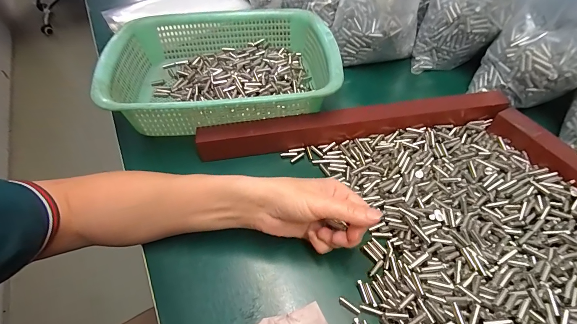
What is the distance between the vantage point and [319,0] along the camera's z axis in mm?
490

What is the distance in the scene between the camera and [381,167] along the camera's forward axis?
0.361 m

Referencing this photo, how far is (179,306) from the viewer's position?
28.2 centimetres

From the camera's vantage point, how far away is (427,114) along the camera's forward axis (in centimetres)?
38.6

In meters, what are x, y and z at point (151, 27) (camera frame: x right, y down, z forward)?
(-0.210, -0.206, 0.462)

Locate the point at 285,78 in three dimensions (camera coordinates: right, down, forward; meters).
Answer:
(-0.005, -0.121, 0.435)

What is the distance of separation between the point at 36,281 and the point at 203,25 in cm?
43.8

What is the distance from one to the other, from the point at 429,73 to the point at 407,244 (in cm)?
33.4

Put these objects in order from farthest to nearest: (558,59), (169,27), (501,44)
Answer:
(169,27) → (501,44) → (558,59)

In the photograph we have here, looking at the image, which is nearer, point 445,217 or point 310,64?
point 445,217

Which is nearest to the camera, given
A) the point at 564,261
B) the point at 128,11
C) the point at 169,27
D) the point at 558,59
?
the point at 564,261

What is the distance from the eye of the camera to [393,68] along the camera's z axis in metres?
0.514

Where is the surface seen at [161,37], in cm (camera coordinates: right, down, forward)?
(-20.0, -19.7, 47.5)

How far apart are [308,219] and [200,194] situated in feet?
0.338

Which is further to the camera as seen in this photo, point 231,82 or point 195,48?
point 195,48

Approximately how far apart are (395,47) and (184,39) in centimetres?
33.3

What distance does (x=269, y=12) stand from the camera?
1.564 ft

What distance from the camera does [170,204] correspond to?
283mm

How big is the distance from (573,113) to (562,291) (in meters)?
0.229

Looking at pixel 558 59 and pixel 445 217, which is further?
pixel 558 59

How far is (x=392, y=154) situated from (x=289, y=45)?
0.267 meters

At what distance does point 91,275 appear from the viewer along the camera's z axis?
0.446m

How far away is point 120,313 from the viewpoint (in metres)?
0.461
